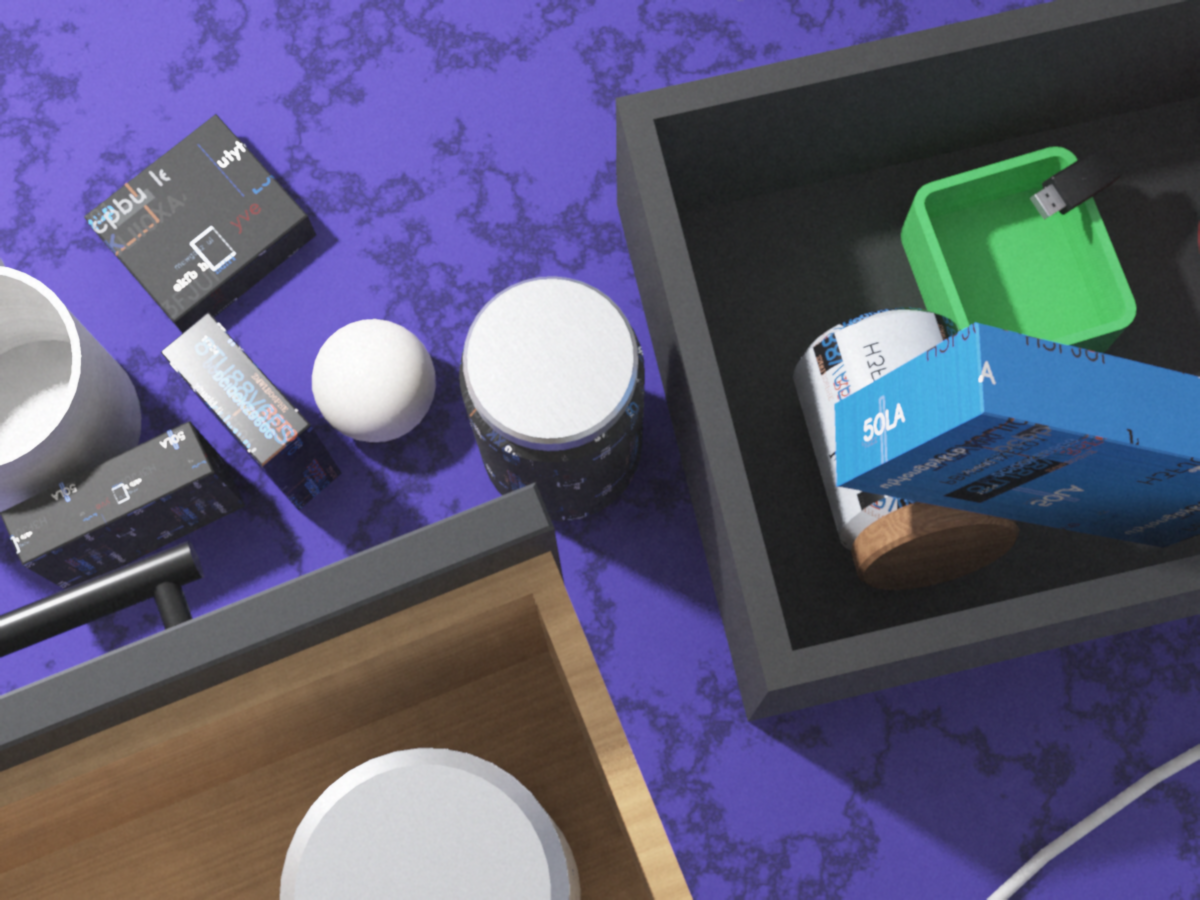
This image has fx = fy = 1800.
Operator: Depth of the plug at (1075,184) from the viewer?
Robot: Approx. 82.5 centimetres
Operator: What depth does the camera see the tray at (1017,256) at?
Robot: Approx. 87.2 centimetres
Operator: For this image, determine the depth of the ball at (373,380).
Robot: Approx. 80.8 centimetres
